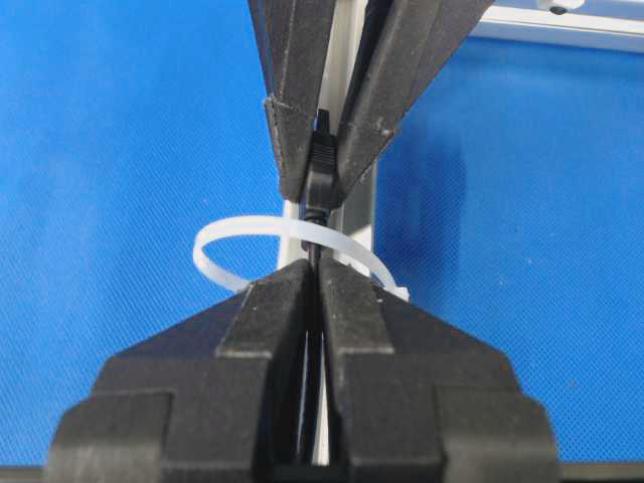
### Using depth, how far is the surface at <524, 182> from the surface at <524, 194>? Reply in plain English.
About 5 mm apart.

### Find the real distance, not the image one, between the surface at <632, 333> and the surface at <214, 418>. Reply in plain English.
About 187 mm, straight-line.

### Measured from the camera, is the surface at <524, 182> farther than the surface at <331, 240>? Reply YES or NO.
YES

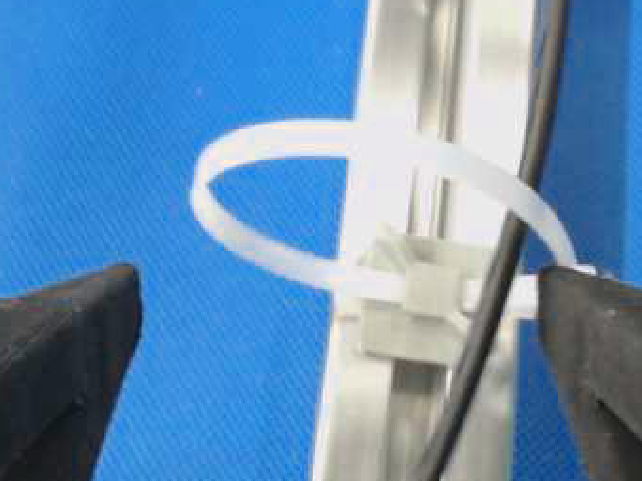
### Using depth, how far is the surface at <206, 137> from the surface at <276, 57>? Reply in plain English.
About 22 mm apart.

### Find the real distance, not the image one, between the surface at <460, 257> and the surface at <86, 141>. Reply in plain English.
About 80 mm, straight-line.

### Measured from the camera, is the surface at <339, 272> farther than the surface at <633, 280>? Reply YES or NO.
NO

